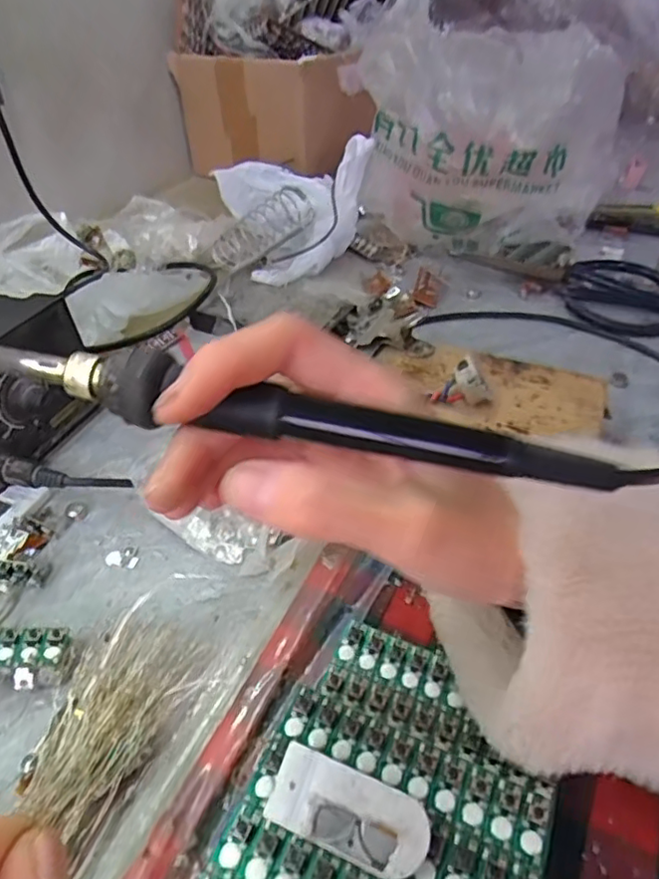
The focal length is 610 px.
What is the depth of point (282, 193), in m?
0.520
